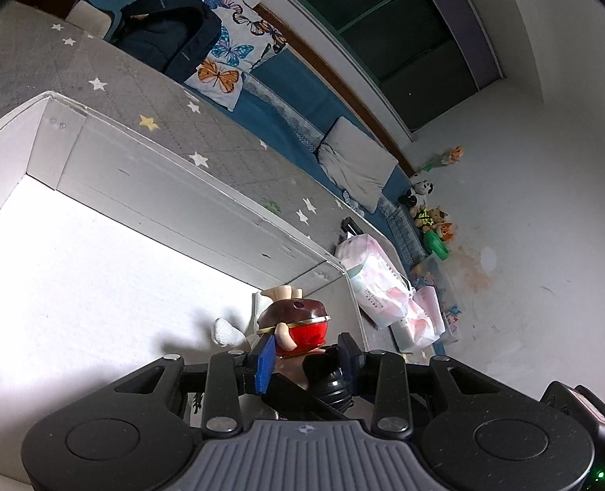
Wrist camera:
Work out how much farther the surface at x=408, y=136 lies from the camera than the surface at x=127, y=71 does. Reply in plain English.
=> That's about 2512 mm.
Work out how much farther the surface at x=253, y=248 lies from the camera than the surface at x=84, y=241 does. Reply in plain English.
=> That's about 75 mm.
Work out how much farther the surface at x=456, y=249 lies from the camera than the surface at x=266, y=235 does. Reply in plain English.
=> That's about 1921 mm.
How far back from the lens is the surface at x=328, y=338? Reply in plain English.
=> The camera is 249 mm from the surface at x=328, y=338.
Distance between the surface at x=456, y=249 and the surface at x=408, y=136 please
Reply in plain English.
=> It's about 1357 mm.
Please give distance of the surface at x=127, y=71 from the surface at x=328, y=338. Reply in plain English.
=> It's about 402 mm.
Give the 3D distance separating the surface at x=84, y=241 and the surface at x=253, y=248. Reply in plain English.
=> About 129 mm apart.
